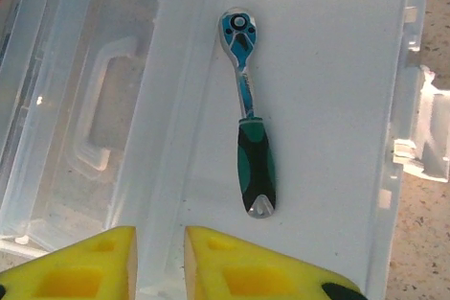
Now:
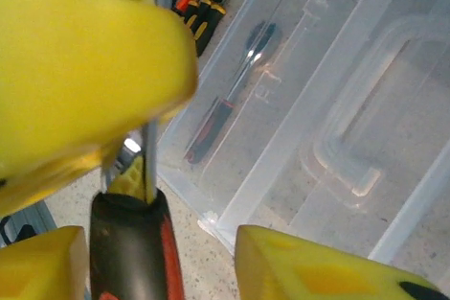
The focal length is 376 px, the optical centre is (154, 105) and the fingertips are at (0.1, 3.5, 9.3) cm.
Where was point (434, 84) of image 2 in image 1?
[127, 83]
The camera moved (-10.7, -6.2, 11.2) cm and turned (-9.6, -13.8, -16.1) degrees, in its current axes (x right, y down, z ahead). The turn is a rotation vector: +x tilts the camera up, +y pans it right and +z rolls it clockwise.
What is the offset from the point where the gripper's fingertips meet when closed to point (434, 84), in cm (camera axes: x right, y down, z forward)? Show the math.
Match in image 1: (127, 83)
Lens distortion: small
With the camera's turn undone = (127, 83) rotated by (9.6, 13.8, 16.1) degrees = (234, 24)
Disparity in x = 234 - 434 = -200 px
Pixels from centre = 234 - 154 = 80 px
Depth = (focal length * move right - pixels from centre * move ahead) / disparity = (376 * (-10.7) - 80 * 11.2) / (-200) = (-4023.2 - 896) / (-200) = -4919.2 / (-200) = 24.6 cm
Right of the camera: about 18.5 cm
Down from the camera: about -1.4 cm
Offset = (right, down, depth) - fingertips = (18.5, -1.4, 24.6) - (0.1, 3.5, 9.3) = (18.4, -4.9, 15.3) cm
Between the fingers? no
